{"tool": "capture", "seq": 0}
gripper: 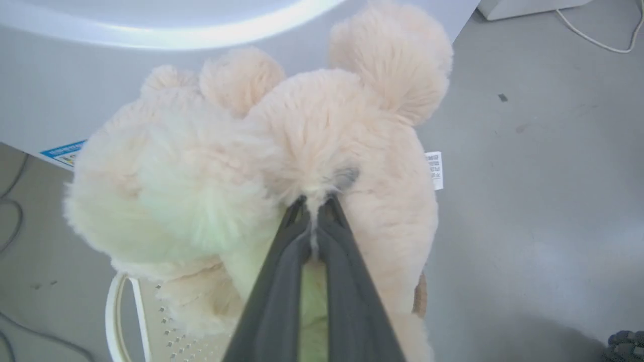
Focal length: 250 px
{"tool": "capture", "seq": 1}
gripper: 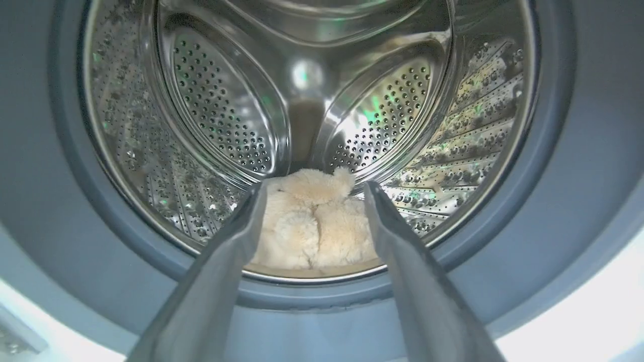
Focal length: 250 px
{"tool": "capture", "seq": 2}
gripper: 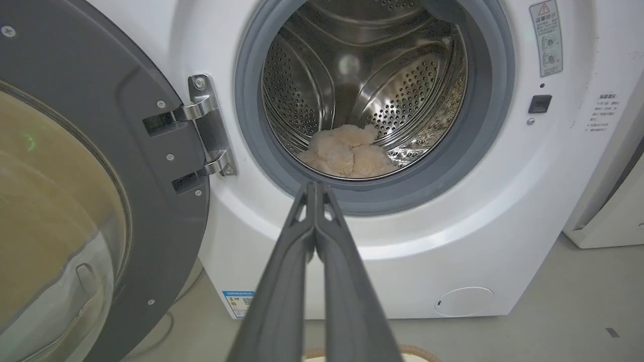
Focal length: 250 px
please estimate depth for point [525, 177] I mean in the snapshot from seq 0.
About 0.472 m.

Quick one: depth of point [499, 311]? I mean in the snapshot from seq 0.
0.387 m, roughly.

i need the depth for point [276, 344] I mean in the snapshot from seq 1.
Depth: 0.196 m.

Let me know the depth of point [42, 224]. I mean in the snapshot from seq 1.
It's about 0.116 m away.

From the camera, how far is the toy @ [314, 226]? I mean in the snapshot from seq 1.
Looks like 0.312 m.

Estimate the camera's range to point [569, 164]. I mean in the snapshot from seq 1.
Estimated at 0.143 m.

